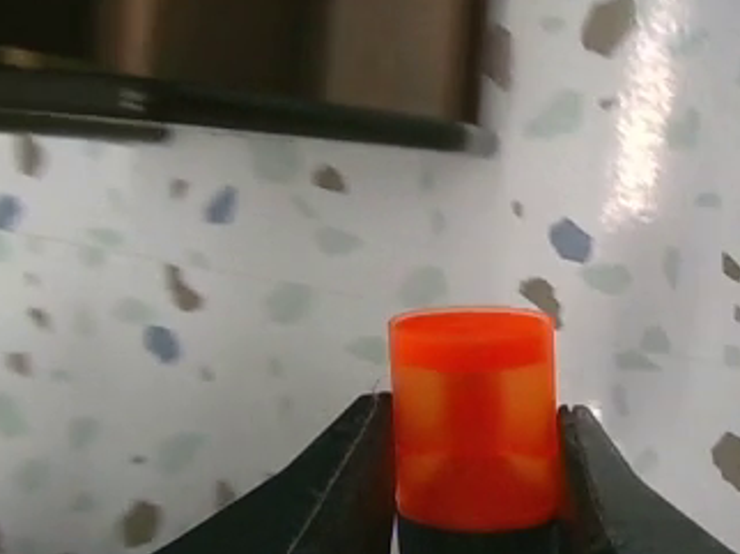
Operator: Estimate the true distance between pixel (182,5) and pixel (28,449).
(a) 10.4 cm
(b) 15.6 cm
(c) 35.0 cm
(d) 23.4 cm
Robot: d
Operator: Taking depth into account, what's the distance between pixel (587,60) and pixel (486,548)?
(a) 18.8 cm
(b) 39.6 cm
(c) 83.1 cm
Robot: a
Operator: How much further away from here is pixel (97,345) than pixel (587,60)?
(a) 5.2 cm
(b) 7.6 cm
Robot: b
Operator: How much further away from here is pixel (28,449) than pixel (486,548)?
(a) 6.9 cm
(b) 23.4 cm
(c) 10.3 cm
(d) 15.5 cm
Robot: b
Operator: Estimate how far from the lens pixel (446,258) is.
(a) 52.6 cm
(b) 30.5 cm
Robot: b
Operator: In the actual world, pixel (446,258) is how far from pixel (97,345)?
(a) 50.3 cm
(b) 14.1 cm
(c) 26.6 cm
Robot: b
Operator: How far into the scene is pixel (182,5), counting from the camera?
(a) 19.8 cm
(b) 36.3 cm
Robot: a
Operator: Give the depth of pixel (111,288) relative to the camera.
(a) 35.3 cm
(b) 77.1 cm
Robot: a
